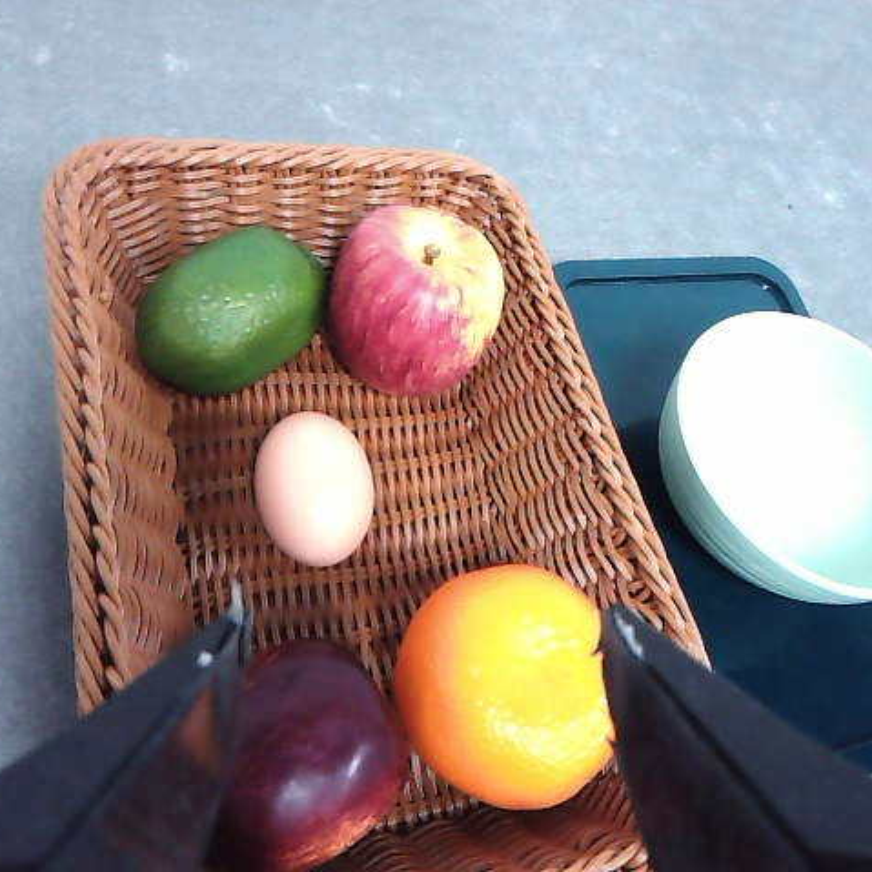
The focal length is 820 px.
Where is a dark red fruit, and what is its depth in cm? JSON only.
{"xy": [310, 752], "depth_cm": 23.1}
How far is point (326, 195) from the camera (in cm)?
36.2
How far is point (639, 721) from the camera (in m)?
0.11
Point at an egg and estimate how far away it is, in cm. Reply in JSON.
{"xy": [314, 486], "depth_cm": 29.6}
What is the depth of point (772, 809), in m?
0.08
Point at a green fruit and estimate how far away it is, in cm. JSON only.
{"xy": [232, 308], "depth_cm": 30.6}
